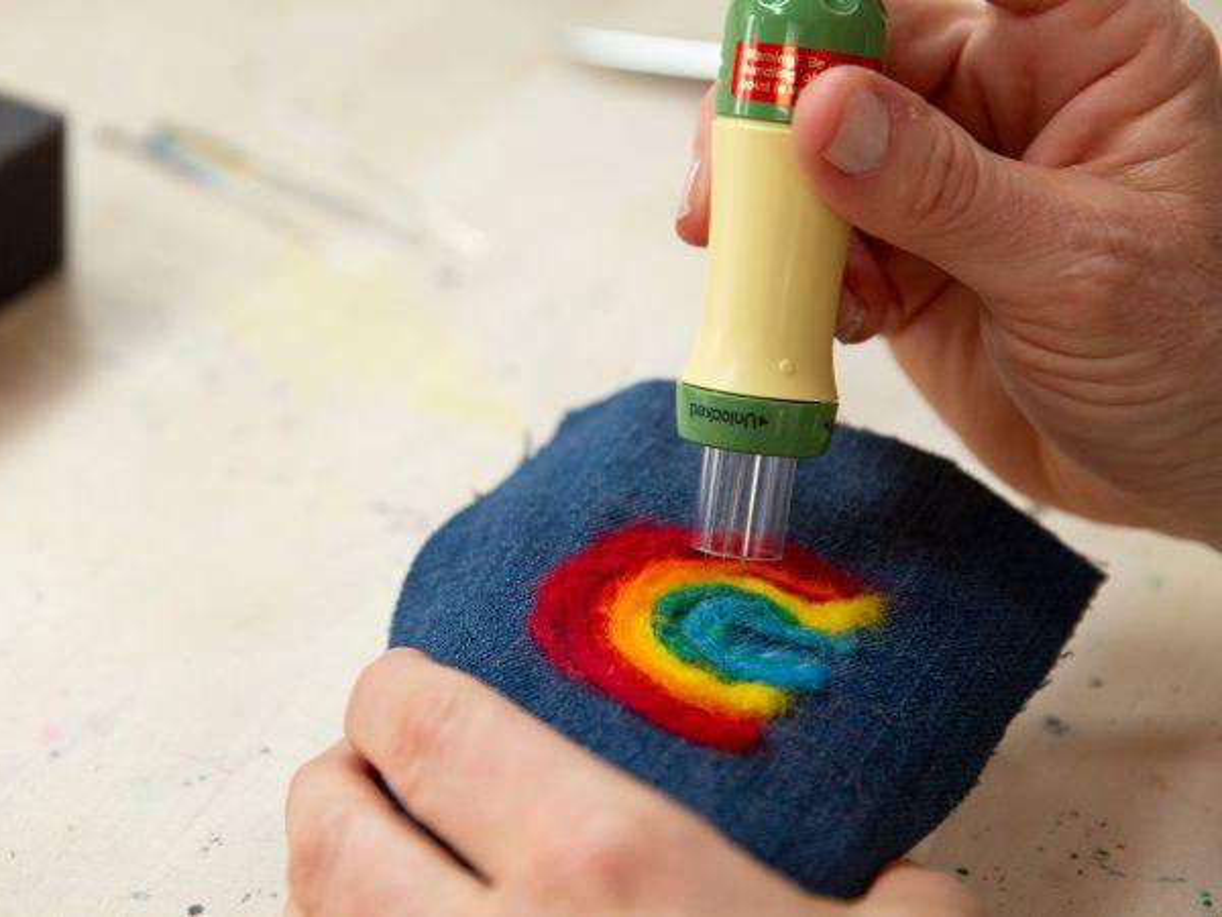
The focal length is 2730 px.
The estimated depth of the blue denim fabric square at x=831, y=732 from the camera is 17.9 inches.
